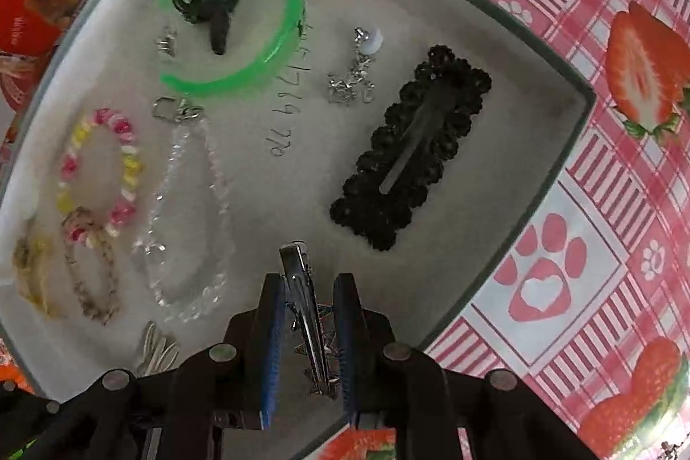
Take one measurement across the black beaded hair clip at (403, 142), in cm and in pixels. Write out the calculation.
Real size ~ 2.8 cm
Endpoints: (379, 127), (442, 168)
Size in the image = sqrt((442 - 379)**2 + (168 - 127)**2) = 75 px
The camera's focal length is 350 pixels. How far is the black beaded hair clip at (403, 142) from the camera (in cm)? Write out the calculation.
Depth = focal length * real size / size in the image = 350 * 2.8 / 75 = 13.1 cm
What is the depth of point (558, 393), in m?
0.113
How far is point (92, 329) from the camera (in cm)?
16.8
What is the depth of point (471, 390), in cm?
6.8
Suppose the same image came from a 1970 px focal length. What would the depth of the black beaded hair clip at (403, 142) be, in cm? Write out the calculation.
Depth = focal length * real size / size in the image = 1970 * 2.8 / 75 = 73.5 cm
